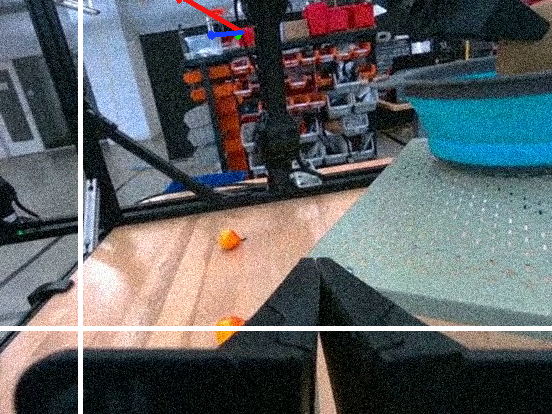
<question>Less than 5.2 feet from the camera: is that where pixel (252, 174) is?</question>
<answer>No</answer>
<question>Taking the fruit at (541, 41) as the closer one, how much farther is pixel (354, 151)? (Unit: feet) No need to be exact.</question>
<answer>7 feet</answer>
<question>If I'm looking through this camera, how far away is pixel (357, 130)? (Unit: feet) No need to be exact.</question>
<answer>8 feet</answer>
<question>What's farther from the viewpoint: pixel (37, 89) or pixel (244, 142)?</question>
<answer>Pixel (37, 89)</answer>
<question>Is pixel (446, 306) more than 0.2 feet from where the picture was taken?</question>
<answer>Yes</answer>
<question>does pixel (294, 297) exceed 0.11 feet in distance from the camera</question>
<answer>Yes</answer>
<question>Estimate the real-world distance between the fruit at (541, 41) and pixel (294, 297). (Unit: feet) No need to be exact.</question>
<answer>1 foot</answer>
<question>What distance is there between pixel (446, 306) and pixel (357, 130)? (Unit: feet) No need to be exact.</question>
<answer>7 feet</answer>
